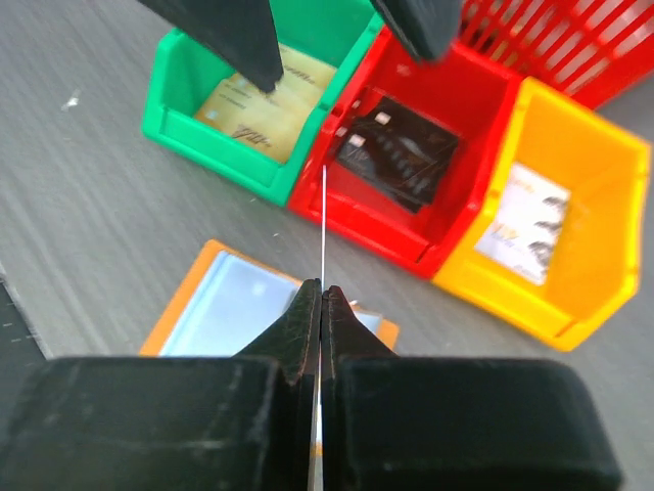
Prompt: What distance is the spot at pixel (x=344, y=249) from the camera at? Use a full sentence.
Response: The spot at pixel (x=344, y=249) appears at a camera distance of 32.1 cm.

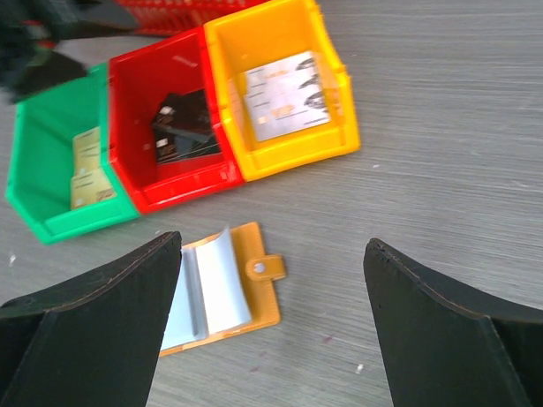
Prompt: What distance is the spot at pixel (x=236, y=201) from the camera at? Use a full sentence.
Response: The spot at pixel (x=236, y=201) appears at a camera distance of 37.8 cm.

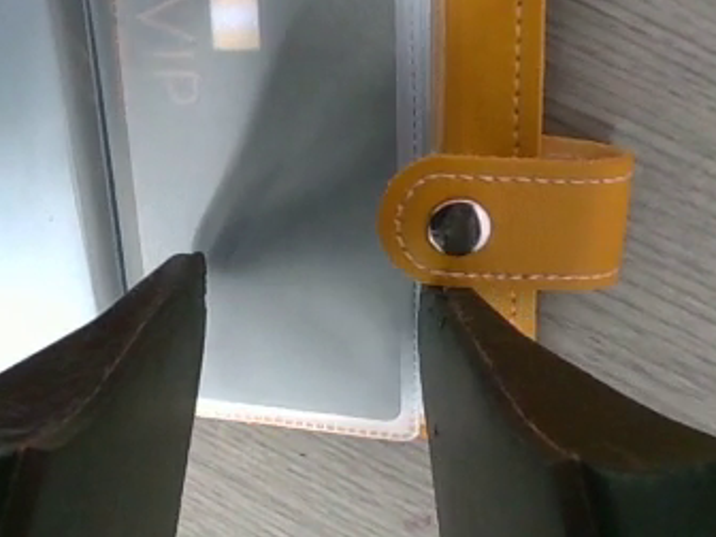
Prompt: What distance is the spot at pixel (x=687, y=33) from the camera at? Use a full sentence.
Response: The spot at pixel (x=687, y=33) appears at a camera distance of 13.0 cm.

